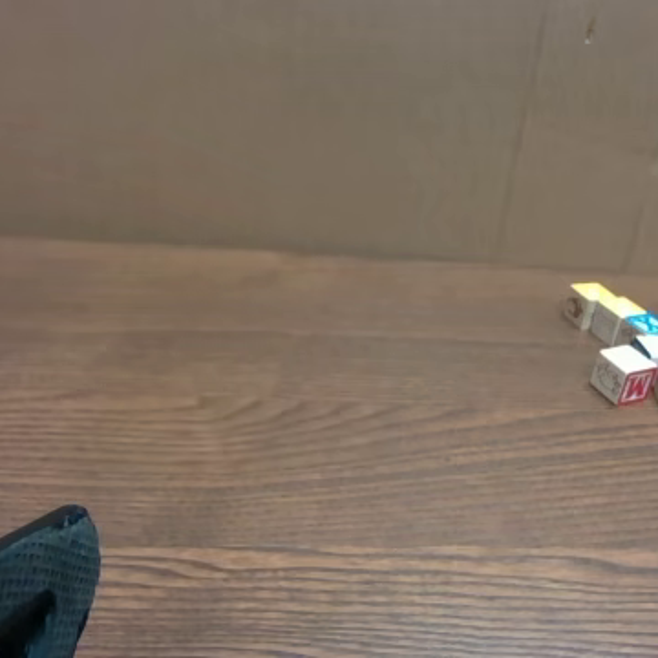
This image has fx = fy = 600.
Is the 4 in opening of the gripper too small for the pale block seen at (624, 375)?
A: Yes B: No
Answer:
B
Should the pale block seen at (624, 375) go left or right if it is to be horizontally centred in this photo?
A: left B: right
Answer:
A
